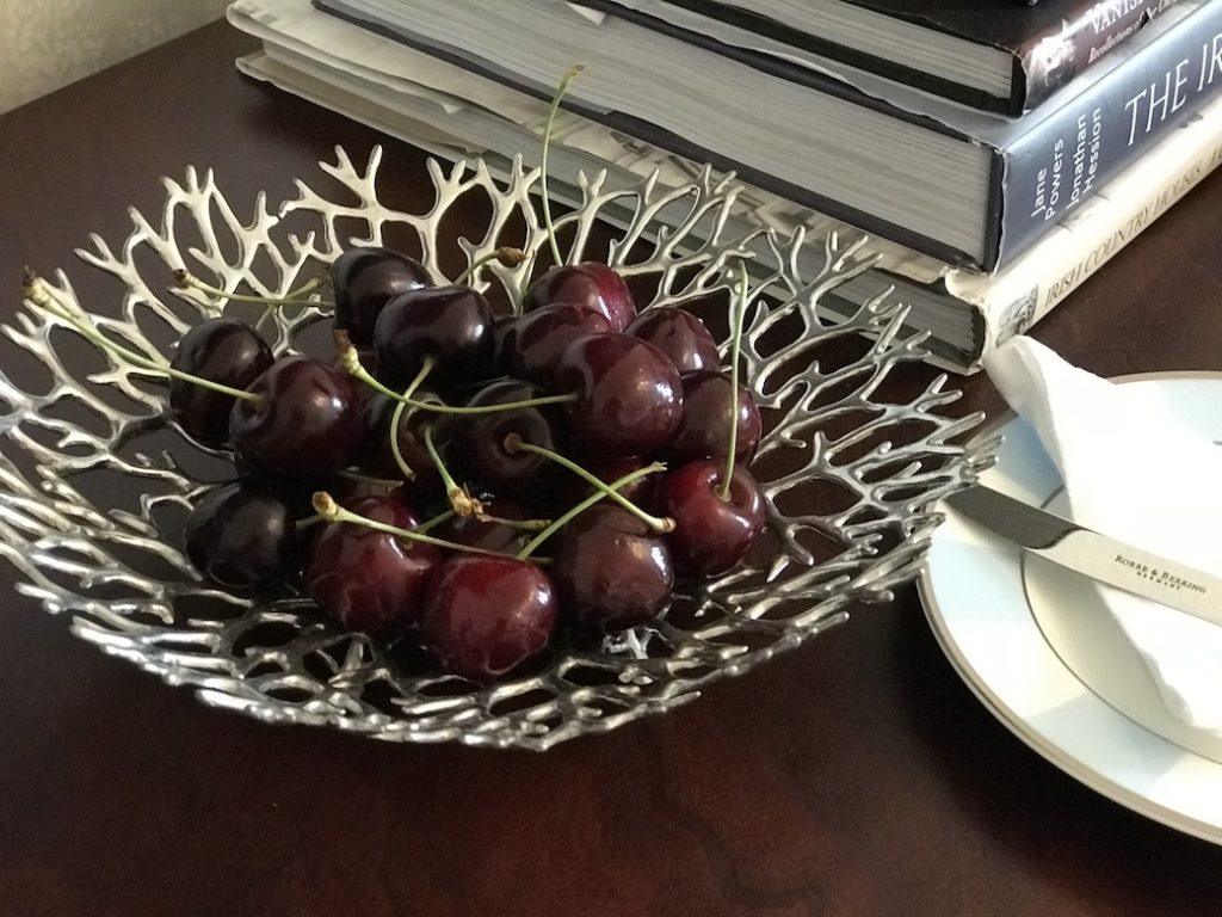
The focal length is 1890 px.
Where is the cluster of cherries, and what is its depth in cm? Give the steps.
Position in the image: (466, 453)
Opposite edges: (26, 294), (753, 477)
Apparent size = √((753 − 26)² + (477 − 294)²) = 750 px
Actual size ≈ 14.7 cm
Distance = focal length × actual size / apparent size = 1890 × 14.7 / 750 = 37.0 cm
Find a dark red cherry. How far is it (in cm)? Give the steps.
Position in the image: (371, 570)
Opposite edges: (355, 629), (393, 498)
Apparent size = √((393 − 355)² + (629 − 498)²) = 136 px
Actual size ≈ 2.6 cm
Distance = focal length × actual size / apparent size = 1890 × 2.6 / 136 = 36.1 cm
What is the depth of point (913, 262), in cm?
47.7
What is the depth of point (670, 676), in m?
0.353
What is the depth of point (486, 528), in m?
0.366
